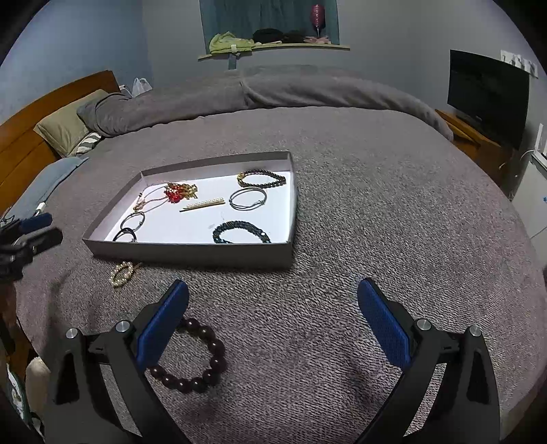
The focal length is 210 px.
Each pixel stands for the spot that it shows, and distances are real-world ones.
Now find how far the spot at (363,184) is from the spot at (390,177).
=> 5.8 cm
Now find how far the spot at (207,211) is from the spot at (262,63).
=> 221.4 cm
Now find how far the spot at (245,214) is from the spot at (406,364).
=> 23.2 cm
Estimate the camera's range to the spot at (262,63).
=> 173.2 cm
How far away does the spot at (363,184) sit from the point where this was shot?
=> 27.5 cm
Tell me if the spot at (390,177) is nearer to the camera than 50 cm.
=> yes
